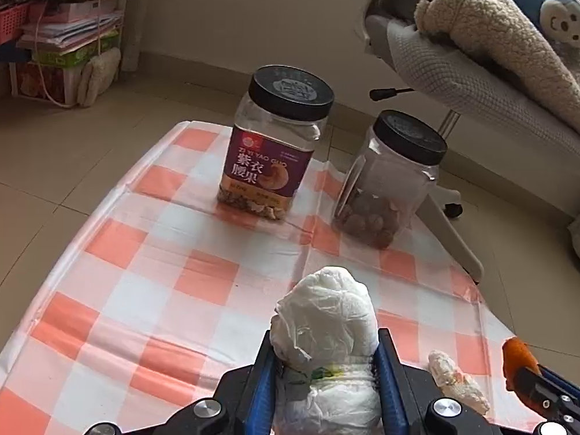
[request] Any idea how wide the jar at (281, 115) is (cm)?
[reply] 9.0 centimetres.
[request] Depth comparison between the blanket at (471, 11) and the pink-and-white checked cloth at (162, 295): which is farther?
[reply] The blanket.
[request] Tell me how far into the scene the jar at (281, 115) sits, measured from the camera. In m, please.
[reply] 0.338 metres.
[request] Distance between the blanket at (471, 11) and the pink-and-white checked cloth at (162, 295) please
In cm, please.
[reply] 51.9 centimetres.
